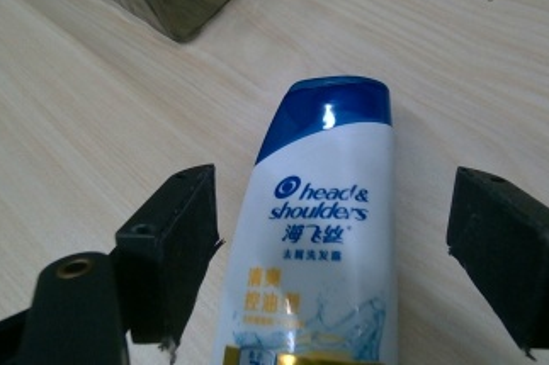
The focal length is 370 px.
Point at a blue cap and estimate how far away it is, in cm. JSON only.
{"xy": [328, 102], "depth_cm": 14.0}
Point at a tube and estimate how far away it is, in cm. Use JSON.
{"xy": [308, 309], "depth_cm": 10.9}
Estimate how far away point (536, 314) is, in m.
0.07
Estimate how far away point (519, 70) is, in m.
0.17
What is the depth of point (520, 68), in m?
0.17
